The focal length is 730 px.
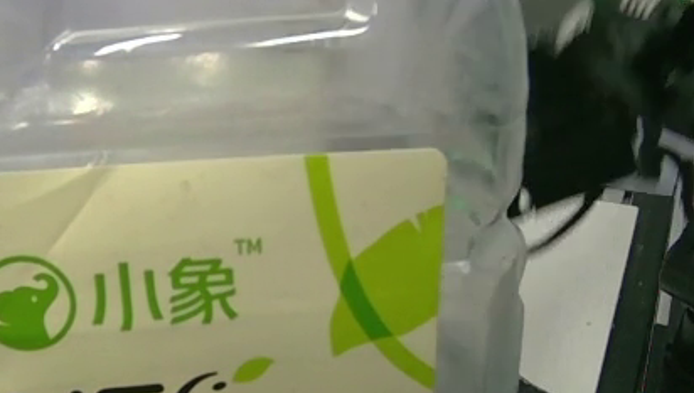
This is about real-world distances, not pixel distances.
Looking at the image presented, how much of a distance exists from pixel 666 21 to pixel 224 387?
0.947ft

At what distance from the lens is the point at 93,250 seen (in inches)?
2.33

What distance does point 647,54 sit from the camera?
307mm

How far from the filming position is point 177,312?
62 millimetres

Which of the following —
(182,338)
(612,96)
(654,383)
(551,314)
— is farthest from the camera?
(551,314)

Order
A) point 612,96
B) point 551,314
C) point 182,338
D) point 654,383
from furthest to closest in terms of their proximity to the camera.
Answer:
point 551,314, point 654,383, point 612,96, point 182,338

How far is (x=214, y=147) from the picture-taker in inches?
2.63

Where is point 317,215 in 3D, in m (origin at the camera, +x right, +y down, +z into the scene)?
(-0.003, 0.002, 0.064)

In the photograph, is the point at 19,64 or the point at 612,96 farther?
the point at 612,96

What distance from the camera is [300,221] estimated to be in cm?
6.4

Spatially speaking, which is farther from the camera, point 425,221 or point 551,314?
point 551,314

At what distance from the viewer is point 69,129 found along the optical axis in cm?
6.3

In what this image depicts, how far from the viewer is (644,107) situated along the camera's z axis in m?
0.317

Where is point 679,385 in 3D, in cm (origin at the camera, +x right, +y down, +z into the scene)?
(26.5, 15.3, 60.4)

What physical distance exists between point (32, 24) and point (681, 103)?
0.304 meters

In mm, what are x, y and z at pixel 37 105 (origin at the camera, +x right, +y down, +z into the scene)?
(-28, -8, 64)

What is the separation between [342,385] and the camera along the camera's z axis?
7.0cm

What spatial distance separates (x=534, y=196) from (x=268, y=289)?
0.285 metres

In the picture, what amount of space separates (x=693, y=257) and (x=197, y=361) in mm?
549

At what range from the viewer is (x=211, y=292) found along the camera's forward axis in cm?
6.3
